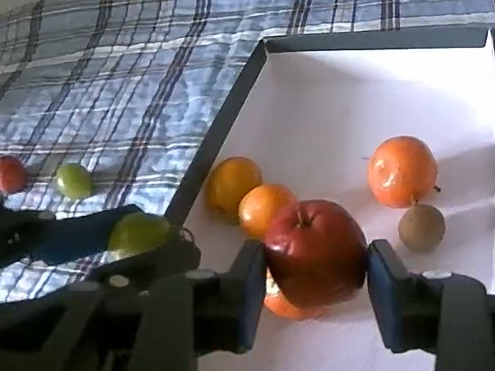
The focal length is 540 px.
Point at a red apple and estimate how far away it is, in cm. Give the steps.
Location: (314, 245)
Endpoints: (307, 201), (325, 305)
Span in the image = √((325 − 307)² + (305 − 201)²) = 106 px
True span ≈ 2.9 cm
Distance = focal length × true span / span in the image = 540 × 2.9 / 106 = 14.8 cm
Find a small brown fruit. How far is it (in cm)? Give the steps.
Location: (422, 226)
Endpoints: (405, 245), (439, 211)
Span in the image = √((439 − 405)² + (245 − 211)²) = 48 px
True span ≈ 2.4 cm
Distance = focal length × true span / span in the image = 540 × 2.4 / 48 = 27.0 cm
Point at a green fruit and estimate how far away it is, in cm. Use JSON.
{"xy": [139, 232], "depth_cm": 21.2}
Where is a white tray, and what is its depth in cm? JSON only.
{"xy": [318, 106], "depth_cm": 38.1}
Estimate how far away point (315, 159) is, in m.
0.343
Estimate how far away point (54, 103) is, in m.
0.478
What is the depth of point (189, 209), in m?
0.296
